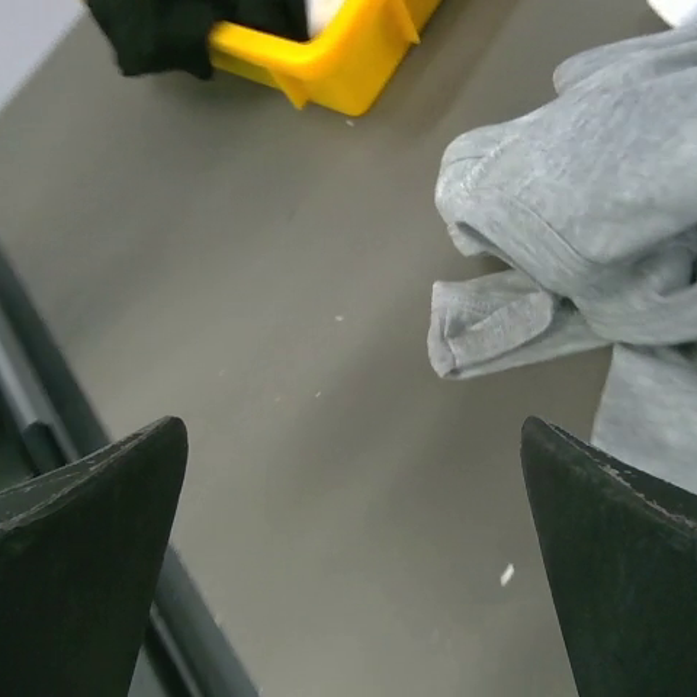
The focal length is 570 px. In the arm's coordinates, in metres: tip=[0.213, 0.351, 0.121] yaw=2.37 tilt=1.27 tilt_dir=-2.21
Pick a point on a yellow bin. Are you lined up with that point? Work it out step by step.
Yellow bin: pixel (340, 71)
Spot straight below the gripper: (454, 486)
Offset right in the image ~ -0.033 m
Offset up in the image ~ 0.199 m
Image right, in the arm's axes = (cos(yaw), sin(yaw)) = (cos(2.37), sin(2.37)) = (-0.717, 0.697)
Image up, in the arm's axes = (-sin(yaw), cos(yaw)) = (-0.697, -0.717)
Move = offset right * image right + offset up * image up = -0.033 * (-0.717, 0.697) + 0.199 * (-0.697, -0.717) = (-0.115, -0.166) m
New position = tip + move = (0.213, 0.351) + (-0.115, -0.166) = (0.098, 0.185) m
Distance to move = sqrt((-0.115)**2 + (-0.166)**2) = 0.202 m
Lined up (within 0.02 m)? 0.202 >= 0.02, so no
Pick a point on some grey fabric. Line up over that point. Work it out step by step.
Grey fabric: pixel (652, 206)
Spot straight below the gripper: (454, 486)
Offset right in the image ~ 0.083 m
Offset up in the image ~ 0.063 m
Image right, in the arm's axes = (cos(yaw), sin(yaw)) = (cos(2.37), sin(2.37)) = (-0.717, 0.697)
Image up, in the arm's axes = (-sin(yaw), cos(yaw)) = (-0.697, -0.717)
Move = offset right * image right + offset up * image up = 0.083 * (-0.717, 0.697) + 0.063 * (-0.697, -0.717) = (-0.103, 0.013) m
New position = tip + move = (0.213, 0.351) + (-0.103, 0.013) = (0.110, 0.364) m
Distance to move = sqrt((-0.103)**2 + 0.013**2) = 0.104 m
Already lined up (within 0.02 m)? 0.104 >= 0.02, so no
